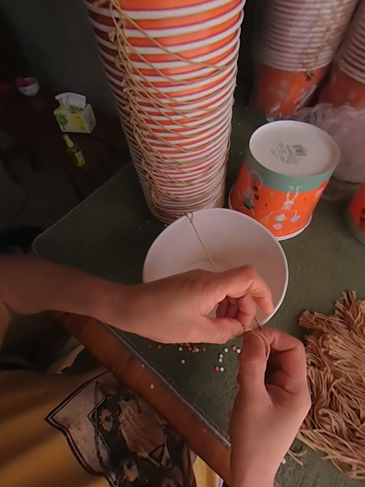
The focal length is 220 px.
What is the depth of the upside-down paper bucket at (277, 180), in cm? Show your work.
Edges: (318, 127), (269, 231)
Real size ≈ 20.2 cm
Size in pixels = sqrt((318 - 269)^2 + (231 - 127)^2) = 115 px
Distance from the camera = focal length * real size / size in pixels = 220 * 20.2 / 115 = 38.6 cm
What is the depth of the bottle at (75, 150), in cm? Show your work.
Edges: (64, 133), (83, 165)
Real size ≈ 14.9 cm
Size in pixels = sqrt((83 - 64)^2 + (165 - 133)^2) = 37 px
Distance from the camera = focal length * real size / size in pixels = 220 * 14.9 / 37 = 88.6 cm
